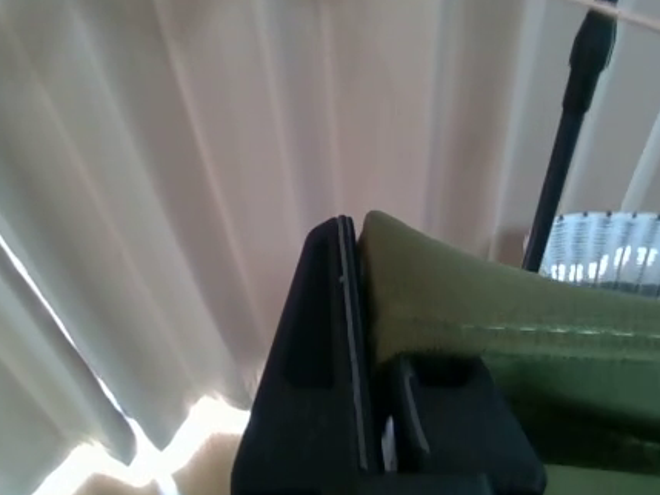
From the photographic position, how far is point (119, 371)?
0.846 meters

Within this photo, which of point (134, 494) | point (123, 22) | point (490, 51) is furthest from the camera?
point (134, 494)

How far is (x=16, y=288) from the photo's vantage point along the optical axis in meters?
0.670

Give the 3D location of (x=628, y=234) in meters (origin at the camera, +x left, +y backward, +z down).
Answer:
(-0.457, -0.774, -0.020)

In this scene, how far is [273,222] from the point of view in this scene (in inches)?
30.45

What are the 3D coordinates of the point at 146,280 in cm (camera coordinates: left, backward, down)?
(28.7, -76.9, 5.2)

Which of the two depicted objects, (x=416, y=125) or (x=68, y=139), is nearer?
(x=68, y=139)

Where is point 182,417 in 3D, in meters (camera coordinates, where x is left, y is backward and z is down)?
(0.307, -1.013, 0.352)

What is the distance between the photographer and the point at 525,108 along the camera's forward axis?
840mm

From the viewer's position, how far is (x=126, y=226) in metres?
0.698

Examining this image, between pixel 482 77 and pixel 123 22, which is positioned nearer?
pixel 123 22

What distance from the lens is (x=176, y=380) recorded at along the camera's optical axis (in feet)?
3.097

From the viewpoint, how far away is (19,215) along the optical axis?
613 millimetres

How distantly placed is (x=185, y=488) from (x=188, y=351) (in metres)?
0.282

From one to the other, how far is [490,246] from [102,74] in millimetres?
782

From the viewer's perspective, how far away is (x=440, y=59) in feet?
2.341

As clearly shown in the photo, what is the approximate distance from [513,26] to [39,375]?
918 millimetres

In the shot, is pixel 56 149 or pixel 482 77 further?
pixel 482 77

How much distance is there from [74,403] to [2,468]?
198mm

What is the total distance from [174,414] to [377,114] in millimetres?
708

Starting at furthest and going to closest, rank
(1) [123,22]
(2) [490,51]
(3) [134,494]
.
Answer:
(3) [134,494], (2) [490,51], (1) [123,22]

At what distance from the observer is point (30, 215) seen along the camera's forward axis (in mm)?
621

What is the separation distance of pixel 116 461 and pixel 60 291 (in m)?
0.460
